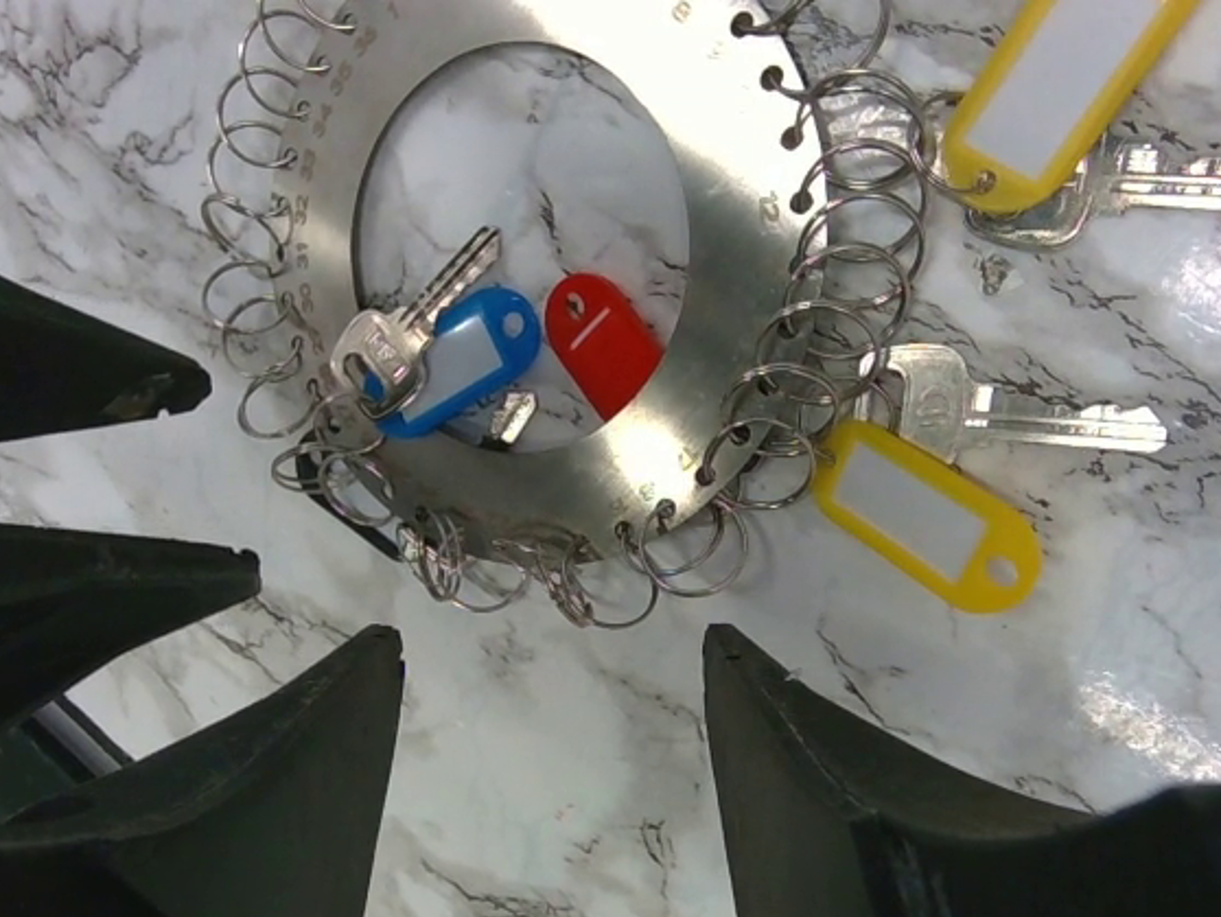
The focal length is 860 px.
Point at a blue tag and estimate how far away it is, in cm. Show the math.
Position in the image: (486, 344)
Endpoints: (435, 335), (478, 403)
Apparent size = sqrt((478 - 435)^2 + (403 - 335)^2) = 80 px
True size: about 1.9 cm
Distance = focal length * true size / apparent size = 860 * 1.9 / 80 = 20.4 cm
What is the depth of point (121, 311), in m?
0.255
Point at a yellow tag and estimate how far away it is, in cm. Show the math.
Position in the image: (891, 493)
Endpoints: (835, 457), (1032, 588)
Apparent size = sqrt((1032 - 835)^2 + (588 - 457)^2) = 237 px
True size: about 4.3 cm
Distance = focal length * true size / apparent size = 860 * 4.3 / 237 = 15.6 cm
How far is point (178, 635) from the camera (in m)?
0.282
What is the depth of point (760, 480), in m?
0.183
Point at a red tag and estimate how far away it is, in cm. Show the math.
Position in the image: (605, 344)
Endpoints: (561, 284), (638, 391)
Apparent size = sqrt((638 - 561)^2 + (391 - 284)^2) = 132 px
True size: about 2.9 cm
Distance = focal length * true size / apparent size = 860 * 2.9 / 132 = 18.9 cm
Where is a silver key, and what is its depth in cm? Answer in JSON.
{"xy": [381, 349], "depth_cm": 20.8}
